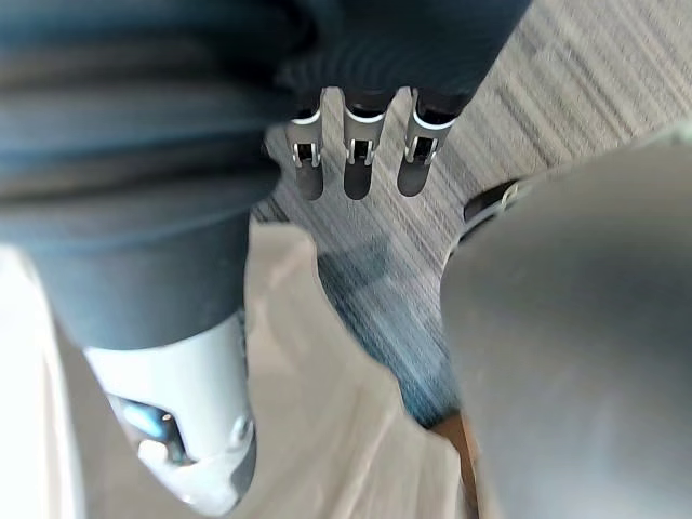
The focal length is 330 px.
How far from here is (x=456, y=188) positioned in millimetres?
558

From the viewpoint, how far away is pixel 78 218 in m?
0.047

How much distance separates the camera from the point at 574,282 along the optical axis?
11.0 cm

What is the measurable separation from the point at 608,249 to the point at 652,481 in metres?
0.068

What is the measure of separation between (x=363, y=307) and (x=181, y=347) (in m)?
0.554

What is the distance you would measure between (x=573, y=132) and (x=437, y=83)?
590 mm

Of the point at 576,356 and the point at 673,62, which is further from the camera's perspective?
the point at 673,62

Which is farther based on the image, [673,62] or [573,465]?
[673,62]

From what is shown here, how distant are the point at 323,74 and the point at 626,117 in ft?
2.184

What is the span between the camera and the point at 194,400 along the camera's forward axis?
6.8 cm

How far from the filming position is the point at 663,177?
112 mm

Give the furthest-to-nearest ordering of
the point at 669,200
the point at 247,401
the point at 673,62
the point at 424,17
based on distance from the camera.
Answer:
the point at 673,62 > the point at 669,200 > the point at 247,401 > the point at 424,17

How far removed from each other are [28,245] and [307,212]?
563 millimetres

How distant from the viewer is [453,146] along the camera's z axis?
0.551 m

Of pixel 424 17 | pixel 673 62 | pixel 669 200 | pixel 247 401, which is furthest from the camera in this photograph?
pixel 673 62

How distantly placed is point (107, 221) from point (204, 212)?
0.013m

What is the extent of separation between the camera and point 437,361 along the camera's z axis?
23.70 inches

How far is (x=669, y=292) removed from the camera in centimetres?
9.0

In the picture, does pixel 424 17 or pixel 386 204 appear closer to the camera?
pixel 424 17

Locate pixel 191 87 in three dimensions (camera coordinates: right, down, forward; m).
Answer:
(-0.020, -0.025, 0.045)

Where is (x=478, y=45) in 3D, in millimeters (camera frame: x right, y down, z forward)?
(30, -48, 69)

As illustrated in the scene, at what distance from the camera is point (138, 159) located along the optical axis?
0.047 meters

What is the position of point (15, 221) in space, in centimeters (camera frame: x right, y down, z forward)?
(-4.5, -0.7, 4.6)
